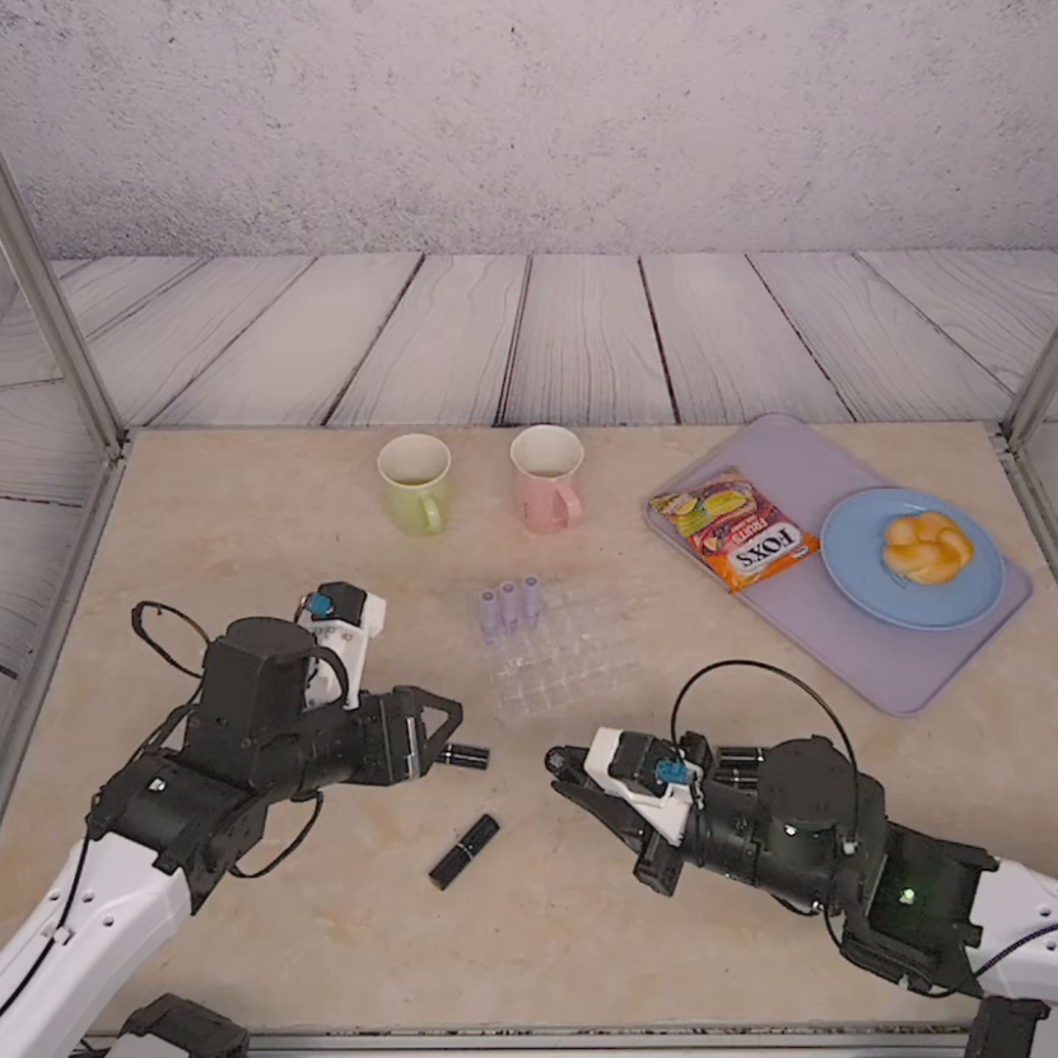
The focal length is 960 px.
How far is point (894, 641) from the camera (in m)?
1.018
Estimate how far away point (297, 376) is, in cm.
121.0
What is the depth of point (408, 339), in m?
1.166
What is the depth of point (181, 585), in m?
1.094
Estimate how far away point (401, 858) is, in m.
0.883
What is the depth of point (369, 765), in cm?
68.7
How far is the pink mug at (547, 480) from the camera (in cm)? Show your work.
Edge pixels: (547, 423), (547, 536)
Real size ≈ 12.8 cm
Size in pixels = 536 - 423 = 113 px
Distance = focal length · real size / size in pixels = 960 · 12.8 / 113 = 108.7 cm
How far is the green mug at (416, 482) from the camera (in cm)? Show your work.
Edge pixels: (416, 429), (416, 536)
Real size ≈ 12.5 cm
Size in pixels = 536 - 429 = 107 px
Distance = focal length · real size / size in pixels = 960 · 12.5 / 107 = 112.1 cm
